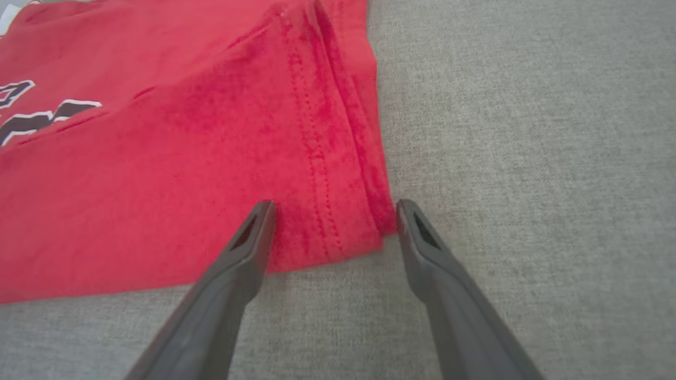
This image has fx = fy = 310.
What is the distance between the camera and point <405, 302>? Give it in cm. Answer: It's roughly 9.3 cm from the lens.
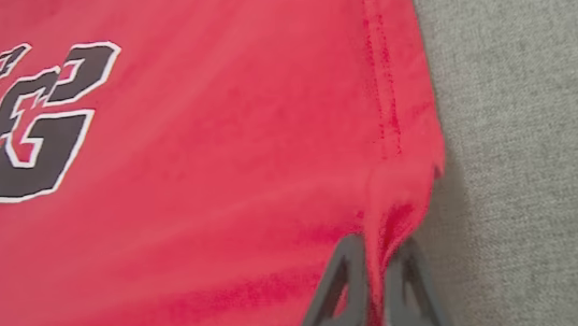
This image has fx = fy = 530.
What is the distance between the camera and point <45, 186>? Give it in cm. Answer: It's roughly 21.5 cm from the lens.
